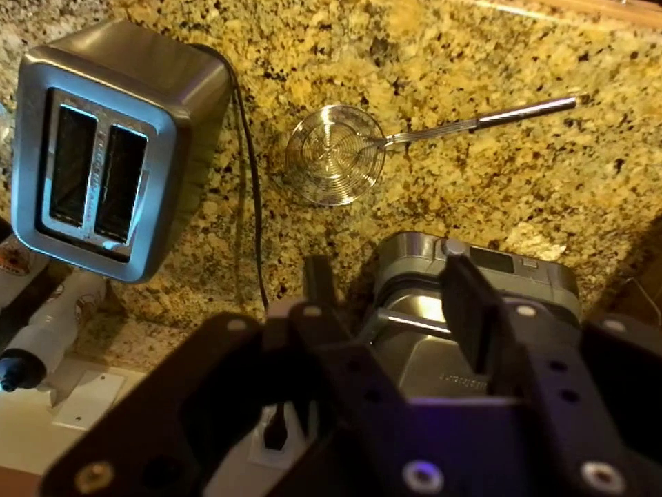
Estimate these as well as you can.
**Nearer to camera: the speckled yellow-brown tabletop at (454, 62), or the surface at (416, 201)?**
The speckled yellow-brown tabletop at (454, 62).

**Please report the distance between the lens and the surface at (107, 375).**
844 mm.

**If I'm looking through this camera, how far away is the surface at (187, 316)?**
927 mm.

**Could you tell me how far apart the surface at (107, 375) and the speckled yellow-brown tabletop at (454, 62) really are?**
730 mm.

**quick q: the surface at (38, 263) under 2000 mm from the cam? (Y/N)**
Y.

